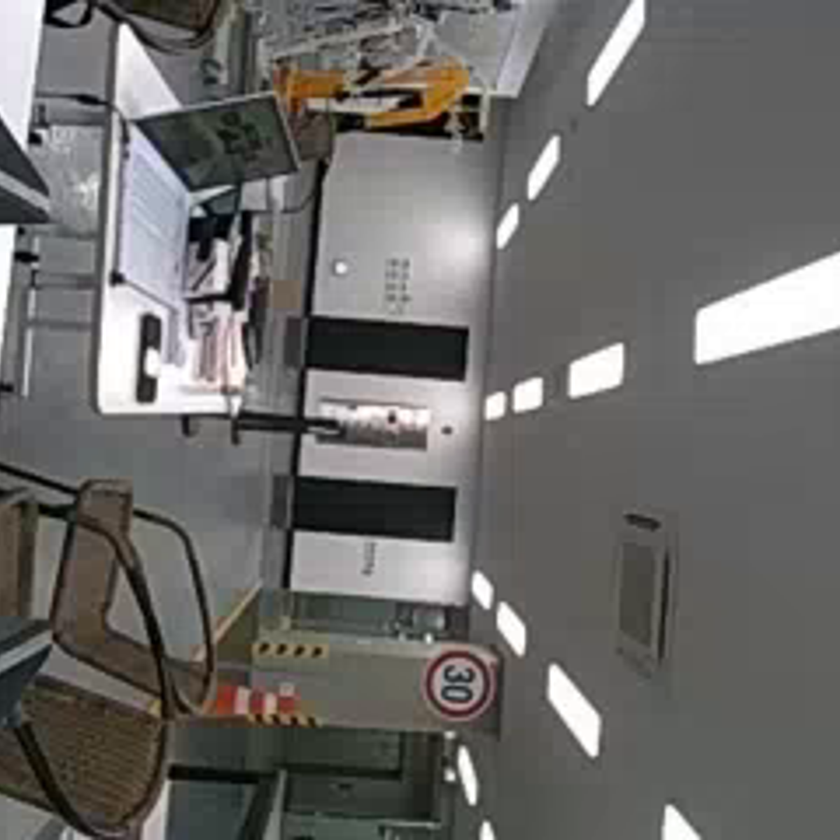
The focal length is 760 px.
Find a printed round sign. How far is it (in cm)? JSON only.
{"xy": [456, 680], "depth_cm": 477.0}
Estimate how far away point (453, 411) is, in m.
8.976
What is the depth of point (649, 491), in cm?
431.5
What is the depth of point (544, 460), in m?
6.846
